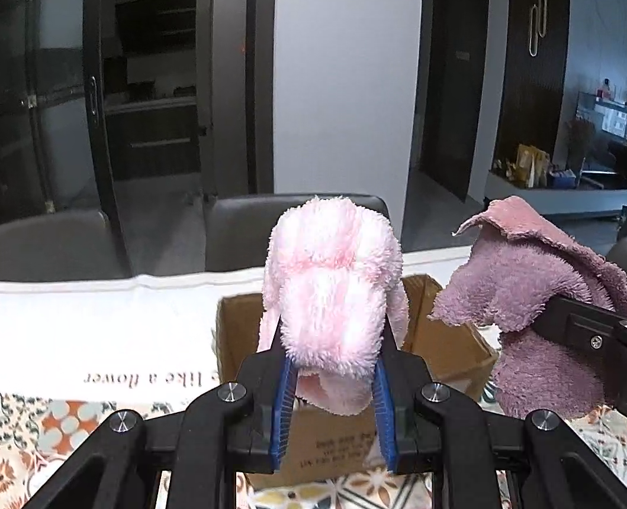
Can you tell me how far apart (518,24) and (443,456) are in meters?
2.82

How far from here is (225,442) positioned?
0.07 m

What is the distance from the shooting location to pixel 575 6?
5.934 ft

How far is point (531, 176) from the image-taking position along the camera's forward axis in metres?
2.14

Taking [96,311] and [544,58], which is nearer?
[96,311]

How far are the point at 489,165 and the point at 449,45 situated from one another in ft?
4.12

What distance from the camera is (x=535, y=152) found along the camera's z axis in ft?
6.88

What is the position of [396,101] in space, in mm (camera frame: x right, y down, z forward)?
(335, -617, 1356)

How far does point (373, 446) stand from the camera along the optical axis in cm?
29.9

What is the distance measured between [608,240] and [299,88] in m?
2.68

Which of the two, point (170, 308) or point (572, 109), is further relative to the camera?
point (572, 109)

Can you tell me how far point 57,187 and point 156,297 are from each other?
1.26m

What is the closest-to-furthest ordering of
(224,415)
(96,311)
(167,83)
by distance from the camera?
(224,415), (96,311), (167,83)

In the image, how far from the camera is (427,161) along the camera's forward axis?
11.495 feet

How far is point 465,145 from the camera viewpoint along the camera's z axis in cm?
278.2

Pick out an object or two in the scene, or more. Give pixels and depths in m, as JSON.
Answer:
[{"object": "fluffy pale pink folded cloth", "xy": [333, 285], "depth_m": 0.099}, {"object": "tablecloth", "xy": [112, 376], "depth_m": 0.430}]

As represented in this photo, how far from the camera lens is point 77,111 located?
122.2cm

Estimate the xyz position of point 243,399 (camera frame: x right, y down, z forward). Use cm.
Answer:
(-1.7, 3.5, 8.2)
